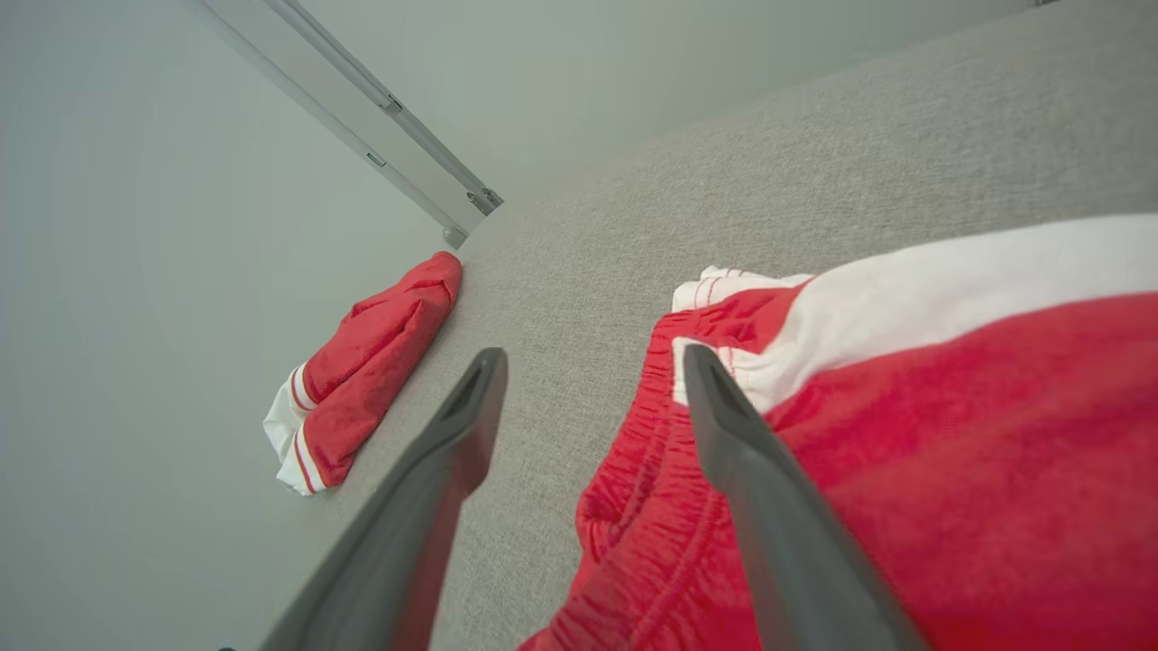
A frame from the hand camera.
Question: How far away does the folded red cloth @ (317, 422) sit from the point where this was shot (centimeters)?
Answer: 36.2cm

